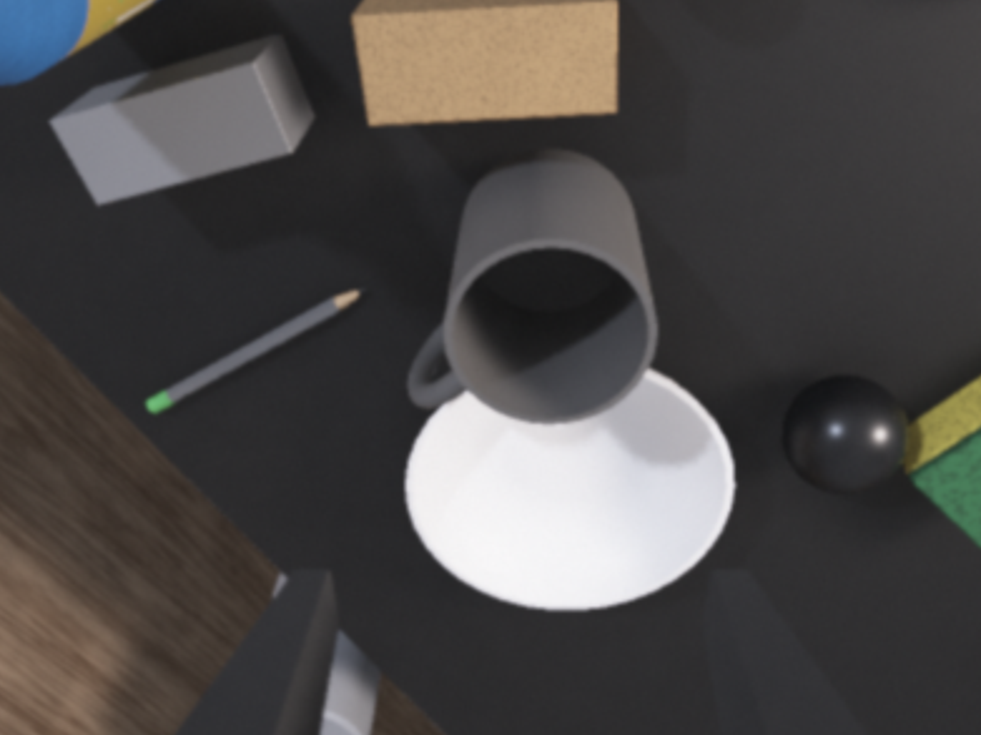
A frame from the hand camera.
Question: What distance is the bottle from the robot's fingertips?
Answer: The distance separating the bottle from the fingertips is 22.4 centimetres.

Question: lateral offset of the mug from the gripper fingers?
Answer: Centering the tool tip on the mug calls for a sideways translation of 0.9 centimetres right.

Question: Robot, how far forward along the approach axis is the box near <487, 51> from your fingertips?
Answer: The forward offset of the box near <487, 51> from the gripper's fingertips along the gripper's pointing direction is 25.3 centimetres.

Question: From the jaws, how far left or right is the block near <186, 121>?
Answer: With respect to the gripper tips, the lateral displacement of the block near <186, 121> is 12.2 centimetres left.

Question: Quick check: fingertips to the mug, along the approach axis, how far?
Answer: Moving straight along its axis, the tool tip reaches the level of the mug after 29.5 centimetres.

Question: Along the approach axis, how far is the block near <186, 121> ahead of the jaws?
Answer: The block near <186, 121> lies ahead of the gripper tips, along the gripper axis, by 25.6 centimetres.

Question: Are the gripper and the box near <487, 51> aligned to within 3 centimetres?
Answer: Yes

